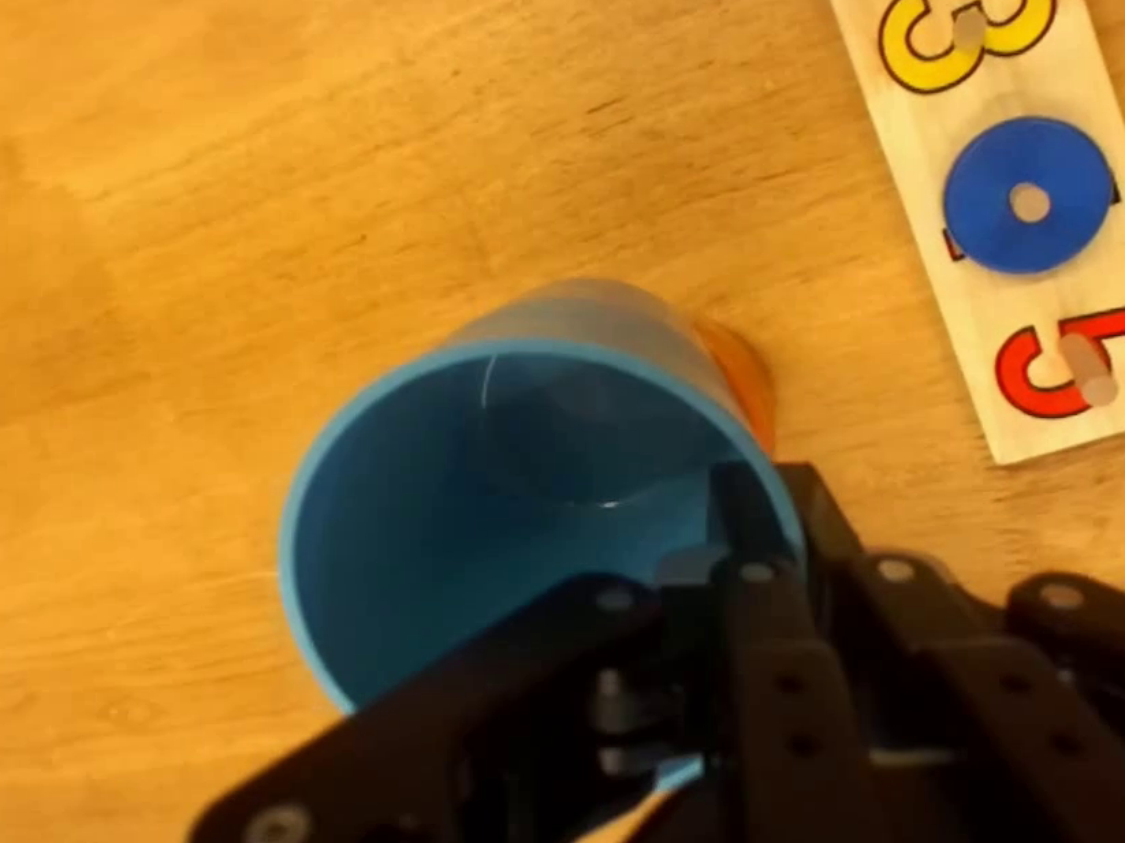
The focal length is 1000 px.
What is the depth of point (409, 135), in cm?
31.7
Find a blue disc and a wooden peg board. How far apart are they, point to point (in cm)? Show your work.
Blue disc: at (1029, 150), depth ≈ 24.3 cm
Wooden peg board: at (945, 89), depth ≈ 25.4 cm
Gap across the image ≈ 2.5 cm
Depth gap = 25.4 - 24.3 = 1.1 cm
Straight-line distance = √(gap across the image² + depth gap²) = √(2.5² + 1.1²) = 2.7 cm
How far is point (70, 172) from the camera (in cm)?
36.1
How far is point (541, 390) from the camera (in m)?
0.229
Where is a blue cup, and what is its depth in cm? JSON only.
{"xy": [502, 476], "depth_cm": 23.2}
